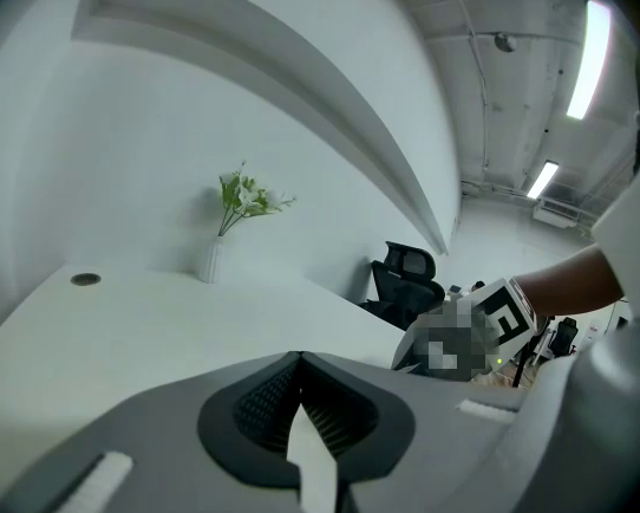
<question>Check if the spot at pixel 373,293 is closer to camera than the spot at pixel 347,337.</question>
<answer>No.</answer>
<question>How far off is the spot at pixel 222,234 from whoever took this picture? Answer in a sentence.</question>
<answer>That's 415 millimetres.</answer>
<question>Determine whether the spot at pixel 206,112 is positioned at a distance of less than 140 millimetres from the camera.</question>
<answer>No.</answer>
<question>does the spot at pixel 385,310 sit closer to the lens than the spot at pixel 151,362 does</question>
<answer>No.</answer>
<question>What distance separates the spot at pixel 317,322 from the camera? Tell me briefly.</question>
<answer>Somewhere near 400 millimetres.</answer>
